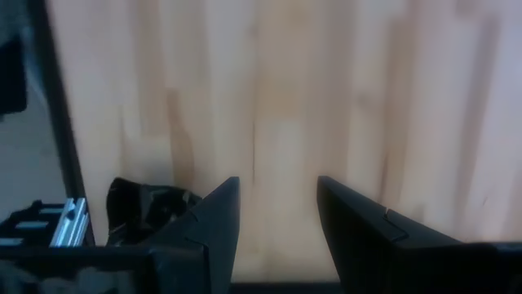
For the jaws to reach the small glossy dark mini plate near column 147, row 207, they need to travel 4.8 in to the left, 3.7 in down and 5.0 in forward.
